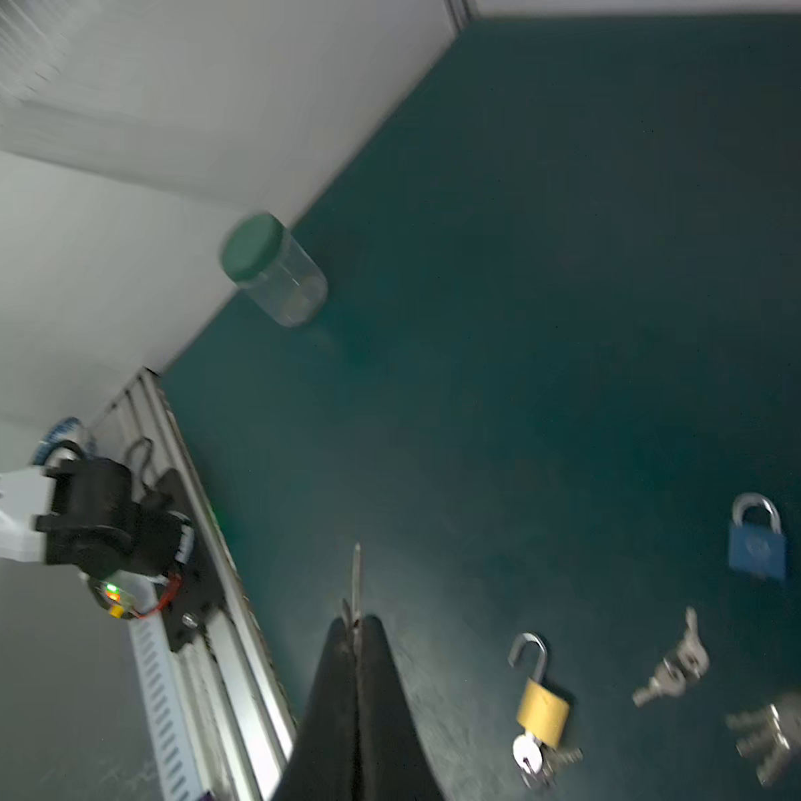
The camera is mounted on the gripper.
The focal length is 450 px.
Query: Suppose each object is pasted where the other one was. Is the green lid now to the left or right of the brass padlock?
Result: right
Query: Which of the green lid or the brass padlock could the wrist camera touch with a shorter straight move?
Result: the brass padlock
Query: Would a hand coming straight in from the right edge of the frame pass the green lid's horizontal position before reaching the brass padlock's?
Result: no
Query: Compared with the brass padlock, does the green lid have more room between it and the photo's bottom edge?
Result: yes
